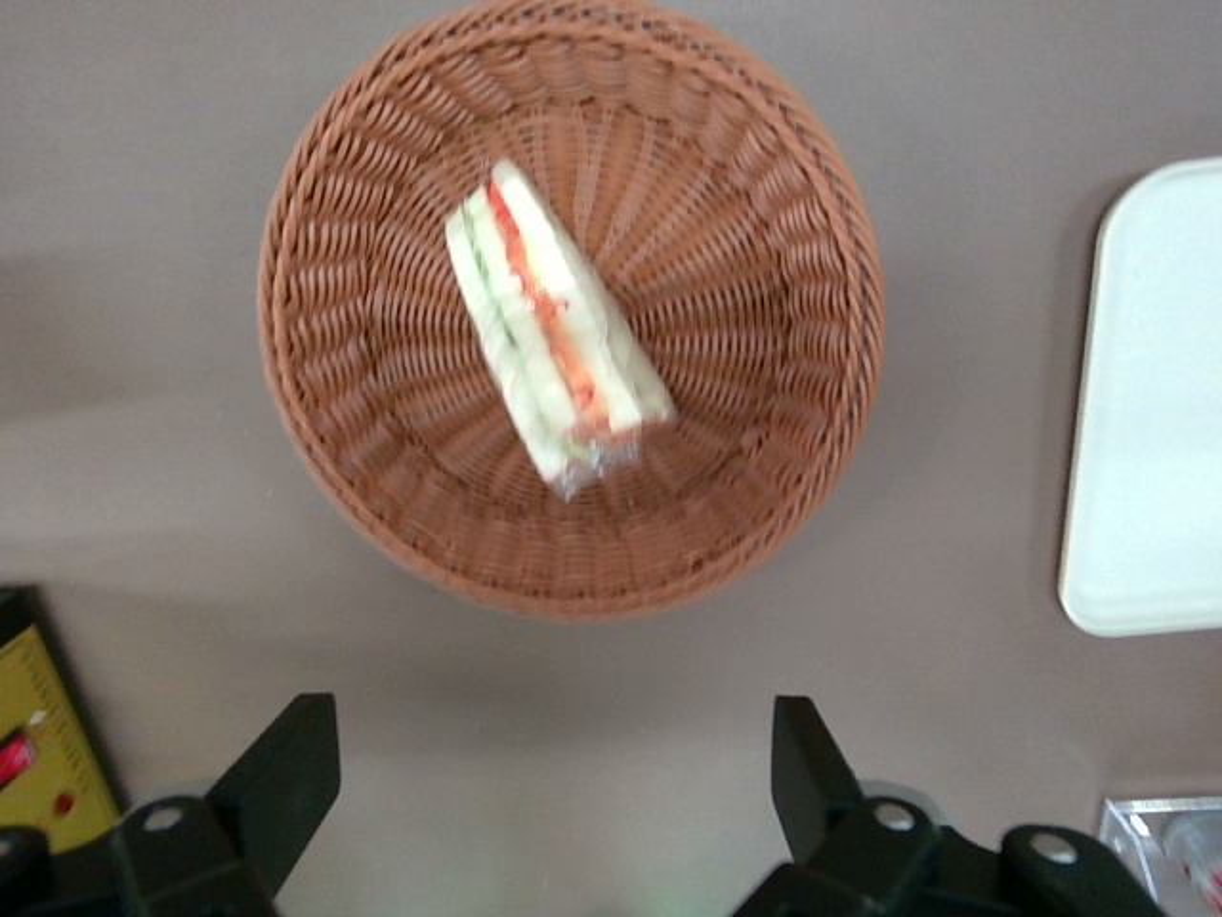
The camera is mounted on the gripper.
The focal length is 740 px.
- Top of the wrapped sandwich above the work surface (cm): 13.0
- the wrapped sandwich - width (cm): 5.8
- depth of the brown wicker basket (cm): 36.1
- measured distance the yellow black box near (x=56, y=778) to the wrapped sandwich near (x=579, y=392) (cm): 45.2
